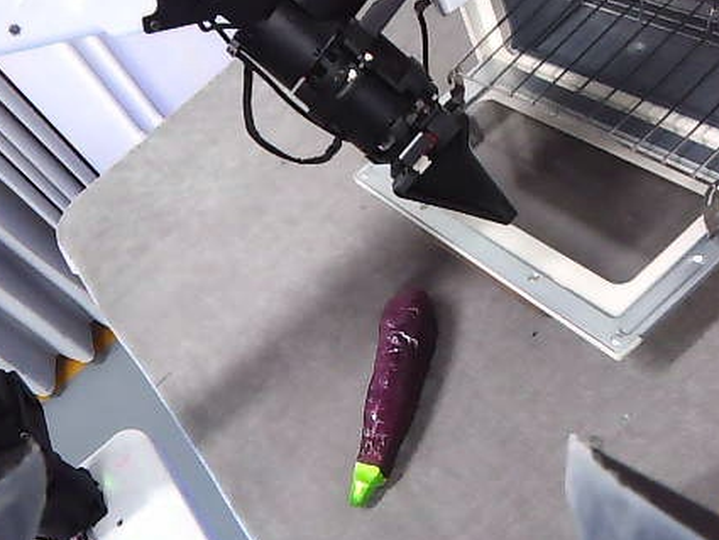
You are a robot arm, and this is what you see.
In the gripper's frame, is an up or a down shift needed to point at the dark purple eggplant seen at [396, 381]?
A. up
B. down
B
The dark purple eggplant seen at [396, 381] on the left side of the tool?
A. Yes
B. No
B
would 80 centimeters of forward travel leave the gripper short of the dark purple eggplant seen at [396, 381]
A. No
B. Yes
A
